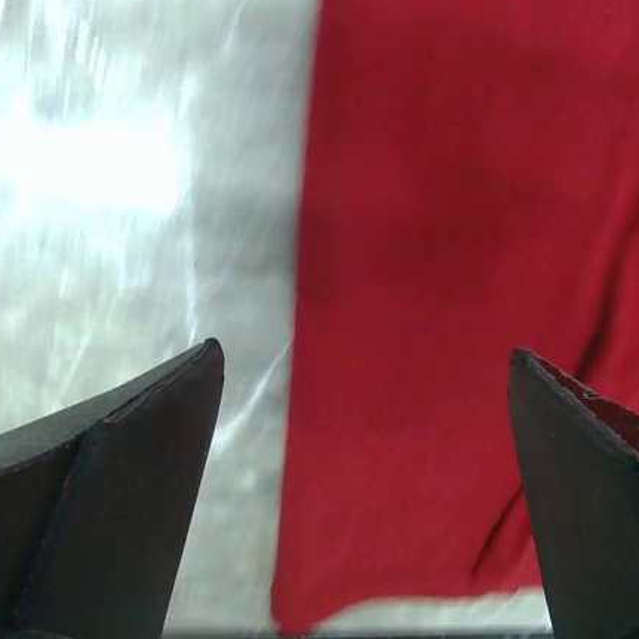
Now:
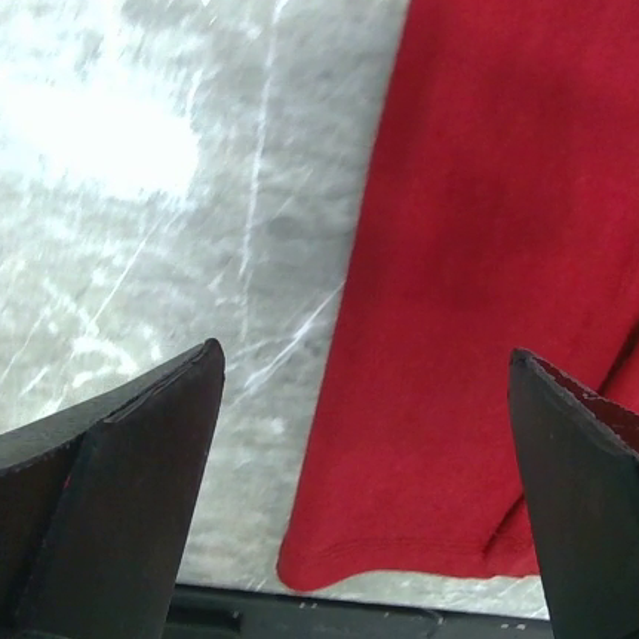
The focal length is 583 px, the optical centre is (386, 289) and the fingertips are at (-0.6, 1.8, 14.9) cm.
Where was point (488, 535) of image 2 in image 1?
[475, 555]
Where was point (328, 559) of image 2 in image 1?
[319, 594]
